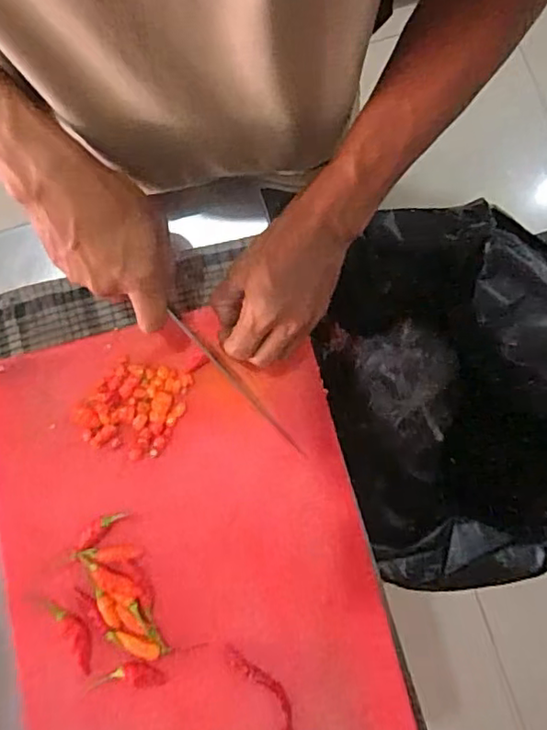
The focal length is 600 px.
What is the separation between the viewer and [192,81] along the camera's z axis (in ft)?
1.09

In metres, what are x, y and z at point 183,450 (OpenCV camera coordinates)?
(-0.077, 0.064, 0.537)

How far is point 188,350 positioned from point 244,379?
54 mm

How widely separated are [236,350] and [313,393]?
92 millimetres

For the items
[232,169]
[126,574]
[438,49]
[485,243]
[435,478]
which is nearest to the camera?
[438,49]

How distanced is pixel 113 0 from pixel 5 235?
0.36 m

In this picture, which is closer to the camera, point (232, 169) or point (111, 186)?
point (111, 186)

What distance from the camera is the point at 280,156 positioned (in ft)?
1.50

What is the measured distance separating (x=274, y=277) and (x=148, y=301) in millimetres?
95

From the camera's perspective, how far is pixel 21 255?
0.57 meters

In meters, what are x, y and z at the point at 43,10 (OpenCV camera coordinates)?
(-0.113, -0.172, 0.260)

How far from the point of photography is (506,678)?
1.42 meters

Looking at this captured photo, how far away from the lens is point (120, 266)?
0.42m

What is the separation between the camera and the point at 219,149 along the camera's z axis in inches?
16.88

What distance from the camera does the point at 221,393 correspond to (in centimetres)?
53.1

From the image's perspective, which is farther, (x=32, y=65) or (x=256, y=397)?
(x=256, y=397)

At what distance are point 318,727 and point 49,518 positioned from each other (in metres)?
0.26

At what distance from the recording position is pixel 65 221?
1.295 ft

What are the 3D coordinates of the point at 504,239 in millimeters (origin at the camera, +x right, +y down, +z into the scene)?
(325, -183, 823)

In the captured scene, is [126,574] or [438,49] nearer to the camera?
[438,49]

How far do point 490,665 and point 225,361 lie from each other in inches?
46.14

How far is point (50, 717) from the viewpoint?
1.729 ft

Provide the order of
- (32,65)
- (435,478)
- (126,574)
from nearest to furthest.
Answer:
(32,65) → (126,574) → (435,478)
